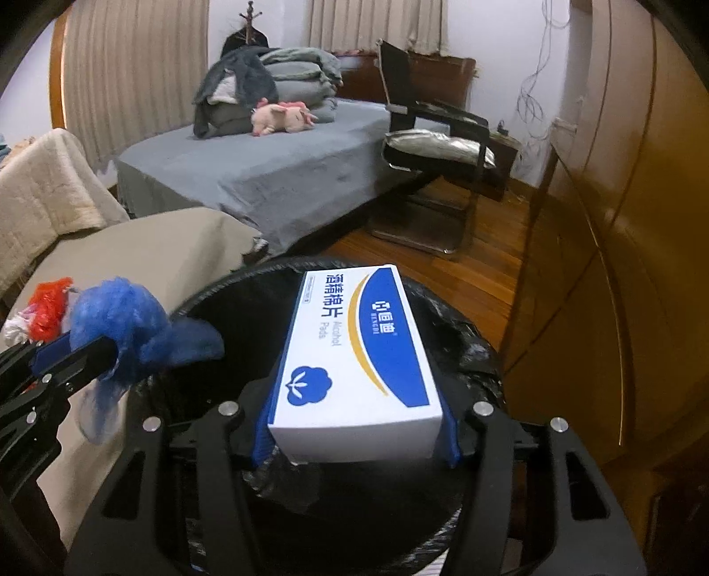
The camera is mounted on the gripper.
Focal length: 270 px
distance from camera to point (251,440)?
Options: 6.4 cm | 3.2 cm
6.4 cm
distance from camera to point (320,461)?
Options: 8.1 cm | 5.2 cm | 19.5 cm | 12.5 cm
8.1 cm
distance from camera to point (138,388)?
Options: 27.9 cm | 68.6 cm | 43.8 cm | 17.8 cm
17.8 cm
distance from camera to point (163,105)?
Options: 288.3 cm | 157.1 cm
157.1 cm
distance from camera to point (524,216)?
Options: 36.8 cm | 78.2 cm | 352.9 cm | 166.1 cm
166.1 cm
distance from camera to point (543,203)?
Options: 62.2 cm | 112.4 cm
112.4 cm
